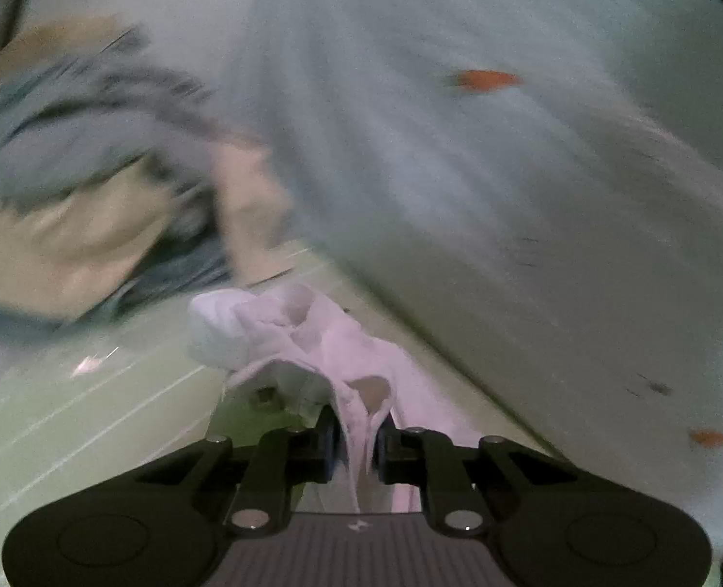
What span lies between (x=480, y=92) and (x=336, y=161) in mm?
206

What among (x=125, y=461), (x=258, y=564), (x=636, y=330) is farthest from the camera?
(x=636, y=330)

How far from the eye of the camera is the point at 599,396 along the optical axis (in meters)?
0.28

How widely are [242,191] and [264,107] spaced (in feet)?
0.72

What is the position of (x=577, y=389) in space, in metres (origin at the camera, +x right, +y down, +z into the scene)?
(0.214, 0.091, 0.297)

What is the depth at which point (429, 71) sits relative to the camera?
1.084 ft

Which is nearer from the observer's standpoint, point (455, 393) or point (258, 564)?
point (258, 564)

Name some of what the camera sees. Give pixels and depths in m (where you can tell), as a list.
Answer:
- green mat (91, 413): 0.193 m
- white garment (304, 345)

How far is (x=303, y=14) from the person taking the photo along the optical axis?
1.263ft

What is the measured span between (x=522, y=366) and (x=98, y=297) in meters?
0.40

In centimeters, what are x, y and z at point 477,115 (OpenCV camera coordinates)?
(11.8, -18.3, 32.1)

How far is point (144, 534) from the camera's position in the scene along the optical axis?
43 millimetres

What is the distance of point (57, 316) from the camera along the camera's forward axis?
202mm

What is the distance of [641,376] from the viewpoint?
0.810 feet

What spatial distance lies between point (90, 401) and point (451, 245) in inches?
14.56

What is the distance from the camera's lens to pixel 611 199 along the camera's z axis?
0.25m

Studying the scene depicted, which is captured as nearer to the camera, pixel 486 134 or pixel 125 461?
pixel 125 461

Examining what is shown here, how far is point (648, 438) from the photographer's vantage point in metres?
0.25
